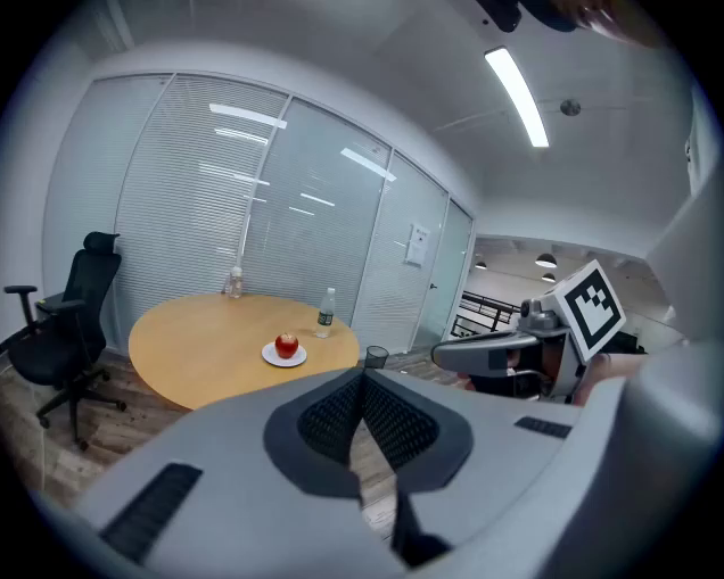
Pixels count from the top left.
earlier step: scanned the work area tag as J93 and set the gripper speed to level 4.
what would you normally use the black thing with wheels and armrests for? it's an office chair, so it's for sitting on, usually at a desk or table.
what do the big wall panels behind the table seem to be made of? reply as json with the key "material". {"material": "glass"}
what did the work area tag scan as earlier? the work area tag scanned as J93.
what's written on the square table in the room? the table is actually round, and there's no writing to be seen on it.
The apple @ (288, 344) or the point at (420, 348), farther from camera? point at (420, 348)
